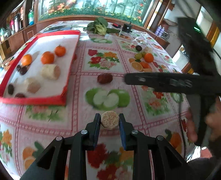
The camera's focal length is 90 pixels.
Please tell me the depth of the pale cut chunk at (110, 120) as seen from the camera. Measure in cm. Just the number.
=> 10.3
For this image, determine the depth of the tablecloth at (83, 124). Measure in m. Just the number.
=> 0.121
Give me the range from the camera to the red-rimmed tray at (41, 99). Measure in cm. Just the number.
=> 9.7
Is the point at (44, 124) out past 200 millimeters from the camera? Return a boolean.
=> False
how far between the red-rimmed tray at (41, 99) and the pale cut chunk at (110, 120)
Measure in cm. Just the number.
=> 10.5
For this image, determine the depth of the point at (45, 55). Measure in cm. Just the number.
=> 14.0
